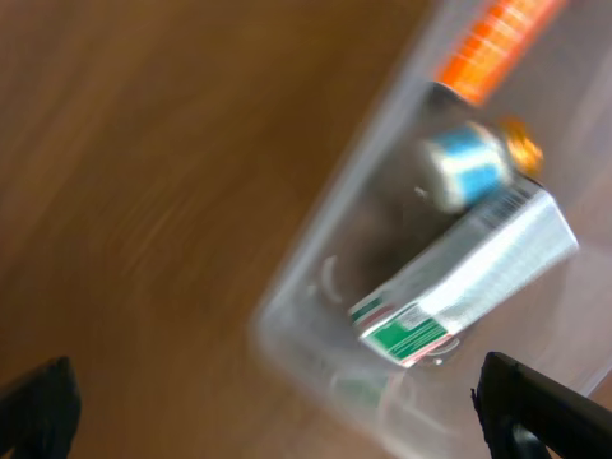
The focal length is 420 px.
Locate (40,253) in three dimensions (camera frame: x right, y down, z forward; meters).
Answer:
(-0.212, 0.019, 0.316)

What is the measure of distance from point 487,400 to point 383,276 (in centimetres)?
18.5

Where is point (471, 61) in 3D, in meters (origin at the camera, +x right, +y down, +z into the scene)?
(0.090, -0.092, 0.232)

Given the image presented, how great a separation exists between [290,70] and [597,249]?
0.222m

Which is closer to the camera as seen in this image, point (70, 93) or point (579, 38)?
point (579, 38)

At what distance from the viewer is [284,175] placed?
282mm

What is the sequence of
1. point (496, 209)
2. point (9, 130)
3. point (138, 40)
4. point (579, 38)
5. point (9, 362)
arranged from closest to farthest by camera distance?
1. point (496, 209)
2. point (579, 38)
3. point (138, 40)
4. point (9, 130)
5. point (9, 362)

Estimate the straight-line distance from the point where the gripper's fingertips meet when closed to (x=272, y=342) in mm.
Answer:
206

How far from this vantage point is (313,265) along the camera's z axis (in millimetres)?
285

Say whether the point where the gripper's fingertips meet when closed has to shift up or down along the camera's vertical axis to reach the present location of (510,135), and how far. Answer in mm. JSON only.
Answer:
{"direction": "up", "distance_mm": 84}

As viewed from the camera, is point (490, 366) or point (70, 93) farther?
point (70, 93)

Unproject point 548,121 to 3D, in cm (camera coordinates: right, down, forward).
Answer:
(14.6, -6.5, 25.6)

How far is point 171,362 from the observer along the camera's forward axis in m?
0.308

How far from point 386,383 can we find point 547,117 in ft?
0.644

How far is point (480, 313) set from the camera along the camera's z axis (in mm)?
238

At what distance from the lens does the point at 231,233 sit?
29.1 centimetres

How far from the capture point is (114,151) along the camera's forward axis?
0.980 feet

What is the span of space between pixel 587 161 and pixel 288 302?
0.205 m

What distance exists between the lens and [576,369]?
0.875ft

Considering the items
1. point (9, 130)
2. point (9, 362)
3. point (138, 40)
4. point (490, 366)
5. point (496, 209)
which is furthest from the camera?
point (9, 362)

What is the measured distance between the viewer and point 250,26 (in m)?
0.276

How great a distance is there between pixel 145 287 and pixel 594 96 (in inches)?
12.57

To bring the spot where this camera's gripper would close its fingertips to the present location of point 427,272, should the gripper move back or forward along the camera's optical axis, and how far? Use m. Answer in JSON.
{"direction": "forward", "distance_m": 0.137}

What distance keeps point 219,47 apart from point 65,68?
122mm

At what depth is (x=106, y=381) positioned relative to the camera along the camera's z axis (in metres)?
0.318

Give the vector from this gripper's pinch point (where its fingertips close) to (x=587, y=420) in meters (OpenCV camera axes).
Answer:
(0.050, -0.004, -0.029)

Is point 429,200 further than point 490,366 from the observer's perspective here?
Yes
